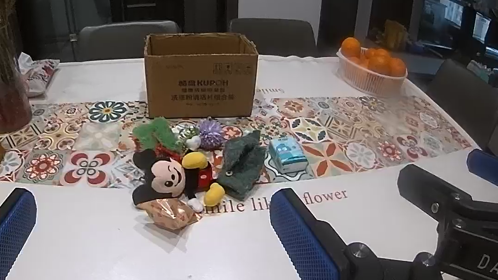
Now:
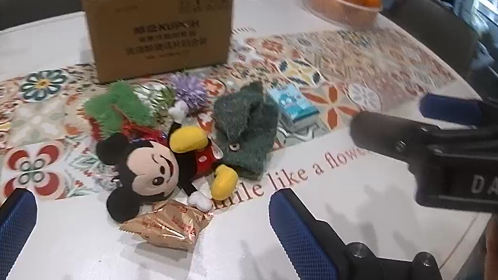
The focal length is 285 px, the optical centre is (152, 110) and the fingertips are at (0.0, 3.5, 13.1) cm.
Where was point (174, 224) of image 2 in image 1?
[171, 210]
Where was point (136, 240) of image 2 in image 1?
[146, 220]
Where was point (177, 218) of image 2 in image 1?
[174, 207]
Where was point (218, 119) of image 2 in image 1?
[224, 154]
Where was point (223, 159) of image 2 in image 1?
[218, 179]
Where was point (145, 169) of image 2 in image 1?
[161, 173]
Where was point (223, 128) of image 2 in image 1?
[224, 160]
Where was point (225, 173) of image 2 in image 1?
[215, 188]
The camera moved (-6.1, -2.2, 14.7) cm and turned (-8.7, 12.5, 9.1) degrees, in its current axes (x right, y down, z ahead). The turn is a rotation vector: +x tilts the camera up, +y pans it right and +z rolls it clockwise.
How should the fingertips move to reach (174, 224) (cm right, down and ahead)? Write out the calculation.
In image 1: (171, 210)
Lens distortion: small
Corrected for the turn = (171, 210) rotated by (8.7, -12.5, -9.1) degrees = (121, 165)
Parallax in y = 165 − 224 = -59 px
Pixels from centre = 165 − 110 = 55 px
Depth = (focal length × move down − pixels from centre × move ahead) ÷ parallax = (285 × (-2.2) − 55 × 14.7) ÷ (-59) = (-627 − 808.5) ÷ (-59) = -1435.5 ÷ (-59) = 24.3 cm
Right of the camera ≈ 2.0 cm
Down from the camera ≈ 10.4 cm
From the fingertips = (right, down, depth) − fingertips = (2.0, 10.4, 24.3) − (0.0, 3.5, 13.1) = (2.0, 6.9, 11.2) cm
Between the fingers? no
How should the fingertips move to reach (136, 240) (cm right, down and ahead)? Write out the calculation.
In image 1: (146, 220)
Lens distortion: noticeable, but triangulation still works here
Corrected for the turn = (146, 220) rotated by (8.7, -12.5, -9.1) degrees = (98, 179)
Parallax in y = 179 − 240 = -61 px
Pixels from centre = 179 − 110 = 69 px
Depth = (focal length × move down − pixels from centre × move ahead) ÷ parallax = (285 × (-2.2) − 69 × 14.7) ÷ (-61) = (-627 − 1014.3) ÷ (-61) = -1641.3 ÷ (-61) = 26.9 cm
Right of the camera ≈ -1.7 cm
Down from the camera ≈ 13.3 cm
From the fingertips = (right, down, depth) − fingertips = (-1.7, 13.3, 26.9) − (0.0, 3.5, 13.1) = (-1.7, 9.8, 13.8) cm
Between the fingers? no
